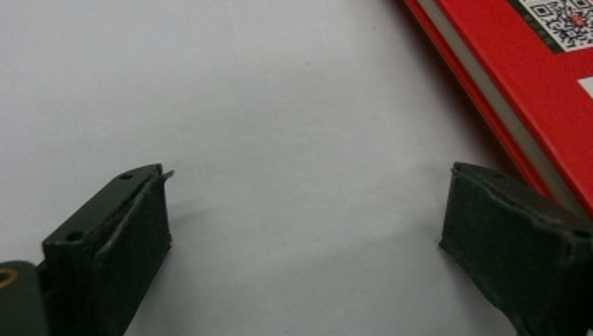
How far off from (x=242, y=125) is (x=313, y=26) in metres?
0.05

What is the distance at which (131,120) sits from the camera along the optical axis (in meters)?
0.12

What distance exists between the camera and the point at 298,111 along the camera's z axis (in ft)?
0.41

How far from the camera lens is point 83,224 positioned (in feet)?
0.20

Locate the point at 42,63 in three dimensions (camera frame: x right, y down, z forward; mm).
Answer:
(-94, -39, 129)

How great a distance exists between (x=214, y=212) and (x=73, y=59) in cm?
8.3

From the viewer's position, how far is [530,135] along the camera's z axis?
0.10 meters

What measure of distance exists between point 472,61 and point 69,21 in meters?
0.15

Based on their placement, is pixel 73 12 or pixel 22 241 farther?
pixel 73 12

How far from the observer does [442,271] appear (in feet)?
0.34

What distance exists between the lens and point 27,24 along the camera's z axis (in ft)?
0.45

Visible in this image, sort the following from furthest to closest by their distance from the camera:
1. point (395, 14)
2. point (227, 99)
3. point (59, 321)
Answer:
point (395, 14) > point (227, 99) > point (59, 321)

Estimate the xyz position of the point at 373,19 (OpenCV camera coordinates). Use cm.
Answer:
(3.1, -6.0, 14.8)

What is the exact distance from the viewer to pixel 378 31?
14.5 centimetres

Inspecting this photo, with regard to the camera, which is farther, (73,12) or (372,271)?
(73,12)

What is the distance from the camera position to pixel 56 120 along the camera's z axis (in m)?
0.12

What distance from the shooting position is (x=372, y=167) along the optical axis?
0.384ft

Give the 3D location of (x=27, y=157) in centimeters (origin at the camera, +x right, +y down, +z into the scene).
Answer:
(-8.6, -0.3, 11.1)

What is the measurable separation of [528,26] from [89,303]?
0.13 m

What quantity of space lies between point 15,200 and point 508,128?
0.473ft

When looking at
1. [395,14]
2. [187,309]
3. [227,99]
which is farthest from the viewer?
[395,14]

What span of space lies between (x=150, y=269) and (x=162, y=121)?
0.06 meters

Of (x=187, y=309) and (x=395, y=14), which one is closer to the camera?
(x=187, y=309)
